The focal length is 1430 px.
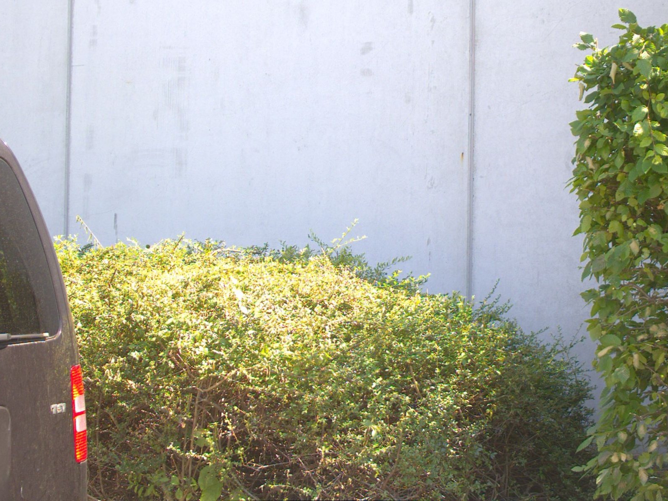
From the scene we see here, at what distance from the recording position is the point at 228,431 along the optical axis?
525cm

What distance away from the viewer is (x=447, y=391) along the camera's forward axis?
5.06 meters

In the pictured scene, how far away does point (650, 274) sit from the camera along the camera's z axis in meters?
4.50

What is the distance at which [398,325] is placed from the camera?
215 inches

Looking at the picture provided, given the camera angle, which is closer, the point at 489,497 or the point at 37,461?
the point at 37,461

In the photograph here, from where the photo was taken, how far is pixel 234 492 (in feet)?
16.9

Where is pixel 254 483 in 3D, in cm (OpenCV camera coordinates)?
(-29, 86, 530)

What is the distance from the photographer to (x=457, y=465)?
5.14m

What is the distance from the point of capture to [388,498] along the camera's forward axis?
4.81m

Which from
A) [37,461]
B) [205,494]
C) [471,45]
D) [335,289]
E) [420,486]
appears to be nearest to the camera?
[37,461]

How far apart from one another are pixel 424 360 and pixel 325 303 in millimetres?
477

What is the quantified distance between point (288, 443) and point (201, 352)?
0.46 metres

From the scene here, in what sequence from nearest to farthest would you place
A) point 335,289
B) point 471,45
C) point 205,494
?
point 205,494 → point 335,289 → point 471,45

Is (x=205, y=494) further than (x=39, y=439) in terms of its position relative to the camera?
Yes

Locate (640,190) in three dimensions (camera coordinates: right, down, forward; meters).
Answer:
(0.96, -0.19, 4.48)

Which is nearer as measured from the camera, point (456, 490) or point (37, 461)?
point (37, 461)

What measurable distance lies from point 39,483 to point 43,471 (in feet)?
0.29

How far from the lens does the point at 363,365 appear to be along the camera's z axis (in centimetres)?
513

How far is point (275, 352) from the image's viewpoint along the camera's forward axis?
5095 mm

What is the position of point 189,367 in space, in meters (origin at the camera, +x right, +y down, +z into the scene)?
(-0.54, 0.43, 5.31)

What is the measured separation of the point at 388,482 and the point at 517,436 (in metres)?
1.26

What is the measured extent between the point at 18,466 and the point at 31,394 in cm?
21

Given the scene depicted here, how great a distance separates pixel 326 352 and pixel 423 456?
491 mm
